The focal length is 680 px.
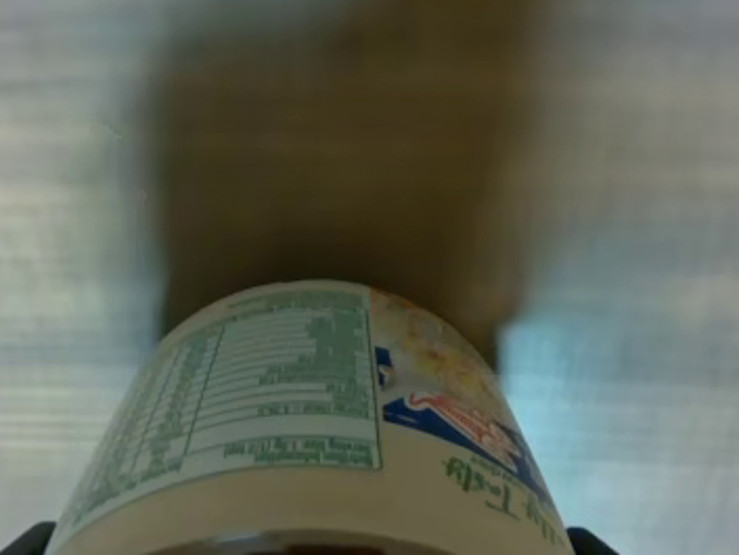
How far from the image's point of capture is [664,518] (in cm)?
13.8

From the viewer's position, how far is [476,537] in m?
0.064

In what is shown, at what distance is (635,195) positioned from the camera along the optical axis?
0.336 feet

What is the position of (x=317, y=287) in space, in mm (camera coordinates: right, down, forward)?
(-8, 2, 107)

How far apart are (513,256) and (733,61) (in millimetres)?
39

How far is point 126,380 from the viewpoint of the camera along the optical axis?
4.99 inches

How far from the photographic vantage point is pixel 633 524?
0.140 meters

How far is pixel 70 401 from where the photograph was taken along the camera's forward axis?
13.1cm

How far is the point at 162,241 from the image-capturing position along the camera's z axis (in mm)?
110

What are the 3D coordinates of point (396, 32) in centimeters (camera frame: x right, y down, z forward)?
(0.3, -3.2, 9.2)

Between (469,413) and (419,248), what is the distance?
33 millimetres

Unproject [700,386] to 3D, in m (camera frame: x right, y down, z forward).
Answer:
(0.058, 0.019, 0.120)

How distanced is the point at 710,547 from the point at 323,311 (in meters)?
0.104

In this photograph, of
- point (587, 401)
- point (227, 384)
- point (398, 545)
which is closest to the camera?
point (398, 545)

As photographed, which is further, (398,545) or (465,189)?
(465,189)

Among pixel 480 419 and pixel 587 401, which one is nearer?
pixel 480 419

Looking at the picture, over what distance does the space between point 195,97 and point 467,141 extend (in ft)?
0.130

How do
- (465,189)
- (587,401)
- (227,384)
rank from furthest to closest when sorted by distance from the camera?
(587,401)
(465,189)
(227,384)

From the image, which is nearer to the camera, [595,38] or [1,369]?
[595,38]

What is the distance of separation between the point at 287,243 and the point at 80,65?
4.0cm

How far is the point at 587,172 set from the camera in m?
0.101

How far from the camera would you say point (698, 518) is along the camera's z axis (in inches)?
5.44
